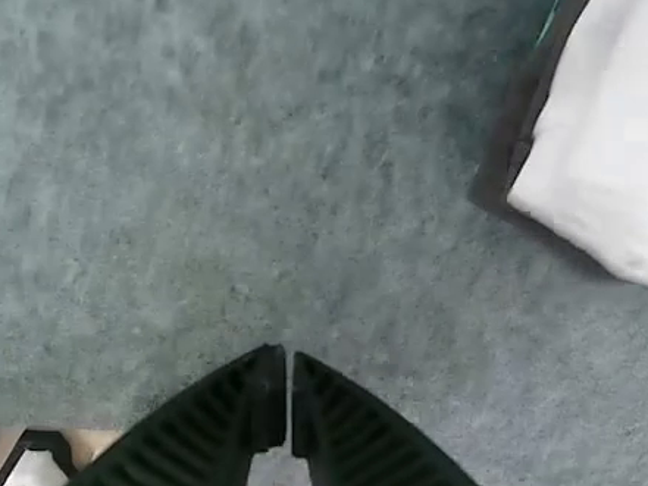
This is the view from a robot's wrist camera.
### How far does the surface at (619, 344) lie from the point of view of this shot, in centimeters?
24 centimeters.

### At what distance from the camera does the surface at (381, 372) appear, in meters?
0.25 meters.

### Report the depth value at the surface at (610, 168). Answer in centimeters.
15 centimeters.

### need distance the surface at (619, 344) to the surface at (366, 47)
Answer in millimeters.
142 millimeters.

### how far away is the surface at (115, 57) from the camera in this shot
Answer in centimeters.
21 centimeters.

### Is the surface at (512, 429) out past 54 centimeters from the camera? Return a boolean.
False

